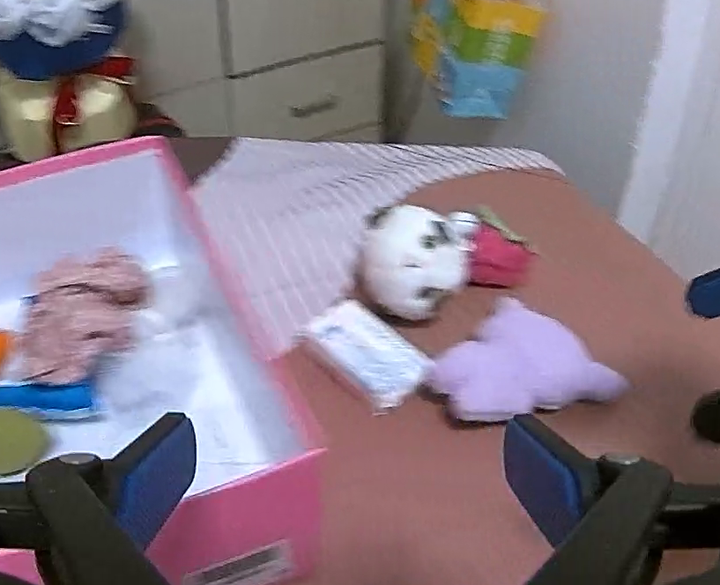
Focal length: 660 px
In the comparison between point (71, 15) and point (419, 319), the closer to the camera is point (419, 319).
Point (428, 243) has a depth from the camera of 0.413 metres.
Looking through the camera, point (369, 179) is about 0.586 metres away.
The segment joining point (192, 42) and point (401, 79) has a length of 0.463 metres.
